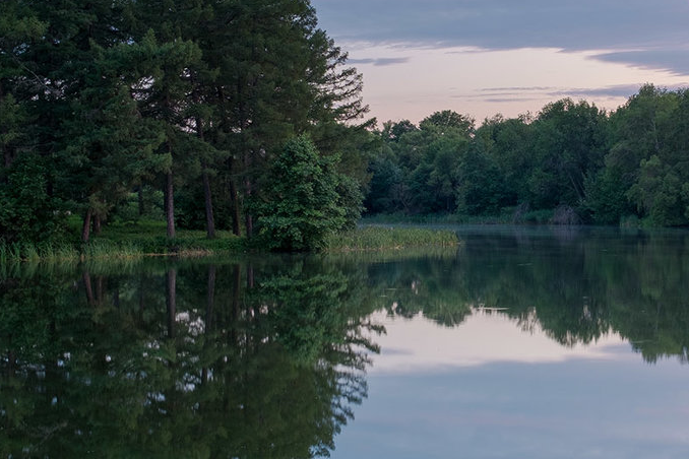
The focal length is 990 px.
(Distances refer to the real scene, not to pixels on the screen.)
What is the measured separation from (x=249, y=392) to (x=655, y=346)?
7.46 metres

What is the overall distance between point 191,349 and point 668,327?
29.7 ft

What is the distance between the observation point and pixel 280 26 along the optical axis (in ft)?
156

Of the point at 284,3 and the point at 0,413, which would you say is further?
the point at 284,3

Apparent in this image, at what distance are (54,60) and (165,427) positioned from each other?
35.7 meters

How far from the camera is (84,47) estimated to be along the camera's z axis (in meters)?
45.3

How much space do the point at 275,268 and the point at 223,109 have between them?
46.2 ft

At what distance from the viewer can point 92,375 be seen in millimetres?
14520

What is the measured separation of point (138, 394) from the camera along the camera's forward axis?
13.1 meters

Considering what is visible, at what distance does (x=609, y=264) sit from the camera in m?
37.0

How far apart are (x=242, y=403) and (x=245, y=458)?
248 centimetres

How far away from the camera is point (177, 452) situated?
10202 mm

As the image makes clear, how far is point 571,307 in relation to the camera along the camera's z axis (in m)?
22.7

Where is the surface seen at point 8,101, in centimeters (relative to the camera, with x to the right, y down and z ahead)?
(-1257, -482, 3900)

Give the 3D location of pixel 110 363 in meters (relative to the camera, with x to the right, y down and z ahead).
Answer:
(-3.56, 2.05, 15.57)

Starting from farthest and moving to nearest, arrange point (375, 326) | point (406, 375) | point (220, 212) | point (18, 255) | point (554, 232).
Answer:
point (554, 232)
point (220, 212)
point (18, 255)
point (375, 326)
point (406, 375)

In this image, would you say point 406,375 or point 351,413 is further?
point 406,375

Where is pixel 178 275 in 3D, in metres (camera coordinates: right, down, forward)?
(-5.34, 1.51, 32.83)

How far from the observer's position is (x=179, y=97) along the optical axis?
44100 mm

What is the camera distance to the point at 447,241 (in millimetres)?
54301

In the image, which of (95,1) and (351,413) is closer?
(351,413)

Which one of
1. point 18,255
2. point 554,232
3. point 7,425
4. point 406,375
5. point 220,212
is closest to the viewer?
point 7,425

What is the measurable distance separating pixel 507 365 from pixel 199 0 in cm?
3321
